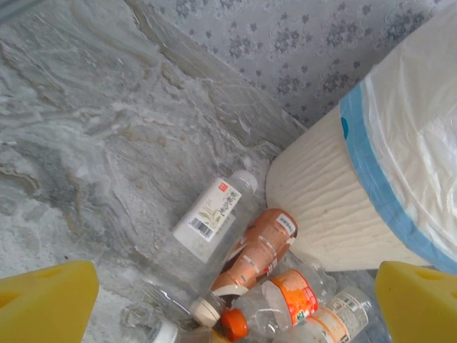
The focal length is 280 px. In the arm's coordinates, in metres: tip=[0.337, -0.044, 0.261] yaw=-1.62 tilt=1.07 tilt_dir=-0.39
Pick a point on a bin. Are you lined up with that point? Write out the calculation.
Bin: at (321, 207)
Spot straight below the gripper: (108, 312)
Offset right in the image ≈ 0.203 m
Offset up in the image ≈ 0.118 m
Image right, in the arm's axes = (cos(yaw), sin(yaw)) = (cos(-1.62), sin(-1.62)) = (-0.049, -0.999)
Image up, in the arm's axes = (-sin(yaw), cos(yaw)) = (0.999, -0.049)
Move = offset right × image right + offset up × image up = 0.203 × (-0.049, -0.999) + 0.118 × (0.999, -0.049) = (0.108, -0.209) m
Goal = tip + move = (0.337, -0.044) + (0.108, -0.209) = (0.445, -0.253) m
Distance to move = √(0.108² + (-0.209)²) = 0.235 m
Lined up (within 0.02 m)? 0.235 ≥ 0.02, so no
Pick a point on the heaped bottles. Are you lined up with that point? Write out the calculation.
Heaped bottles: at (257, 250)
Spot straight below the gripper: (108, 312)
Offset right in the image ≈ 0.142 m
Offset up in the image ≈ 0.069 m
Image right, in the arm's axes = (cos(yaw), sin(yaw)) = (cos(-1.62), sin(-1.62)) = (-0.049, -0.999)
Image up, in the arm's axes = (-sin(yaw), cos(yaw)) = (0.999, -0.049)
Move = offset right × image right + offset up × image up = 0.142 × (-0.049, -0.999) + 0.069 × (0.999, -0.049) = (0.062, -0.145) m
Goal = tip + move = (0.337, -0.044) + (0.062, -0.145) = (0.399, -0.189) m
Distance to move = √(0.062² + (-0.145)²) = 0.158 m
Lined up (within 0.02 m)? 0.158 ≥ 0.02, so no
